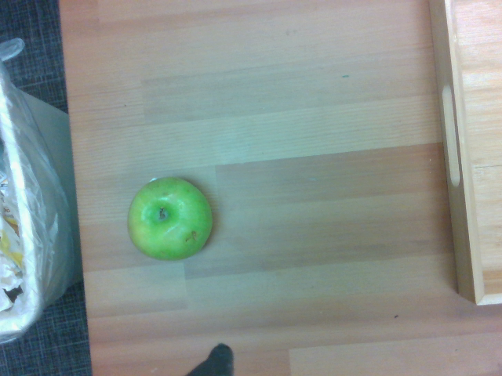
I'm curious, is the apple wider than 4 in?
nope
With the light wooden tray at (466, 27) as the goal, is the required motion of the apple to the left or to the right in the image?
right
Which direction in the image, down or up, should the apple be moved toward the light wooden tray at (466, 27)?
up
